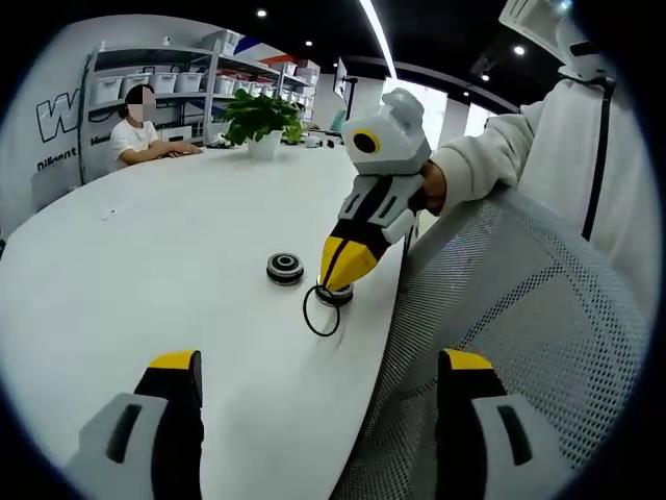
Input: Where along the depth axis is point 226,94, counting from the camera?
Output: Approximately 197.8cm
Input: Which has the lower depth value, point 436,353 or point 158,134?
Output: Point 436,353
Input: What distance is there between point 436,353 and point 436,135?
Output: Approximately 576.8cm
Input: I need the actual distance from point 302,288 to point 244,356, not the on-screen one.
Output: Approximately 10.8cm
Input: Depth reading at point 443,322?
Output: Approximately 19.6cm
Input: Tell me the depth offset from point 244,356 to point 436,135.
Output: Approximately 421.2cm
